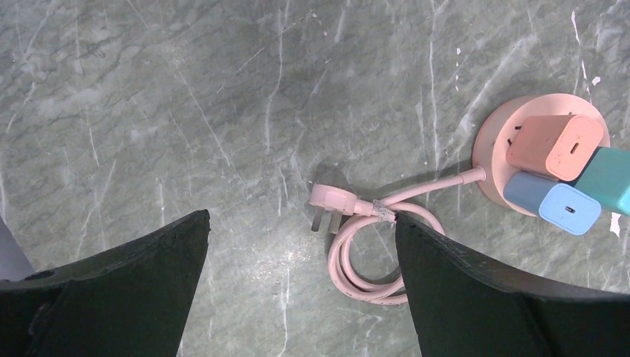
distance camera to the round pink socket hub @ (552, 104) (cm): 24.8
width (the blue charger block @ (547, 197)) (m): 0.026
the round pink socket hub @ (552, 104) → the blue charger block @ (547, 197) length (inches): 3.2
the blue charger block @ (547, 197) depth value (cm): 21.6
